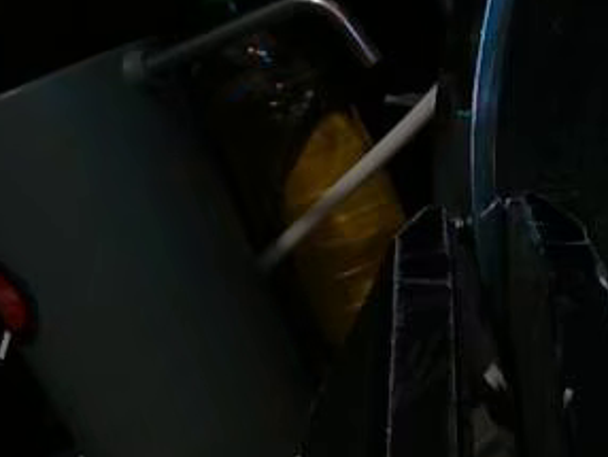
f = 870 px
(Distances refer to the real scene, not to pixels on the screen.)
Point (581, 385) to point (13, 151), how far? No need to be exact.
36 centimeters
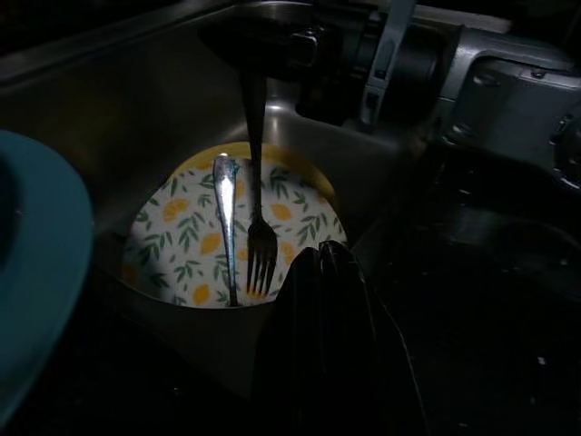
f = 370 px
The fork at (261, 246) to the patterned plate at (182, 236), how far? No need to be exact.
7 centimeters
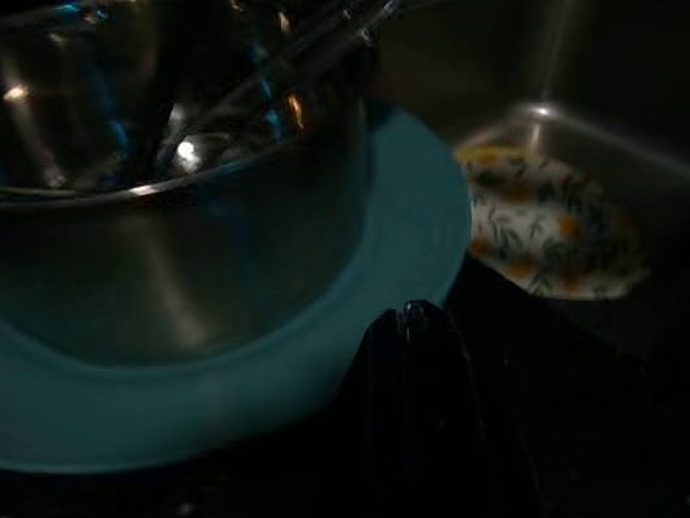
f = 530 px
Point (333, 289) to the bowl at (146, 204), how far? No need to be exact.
8 centimeters
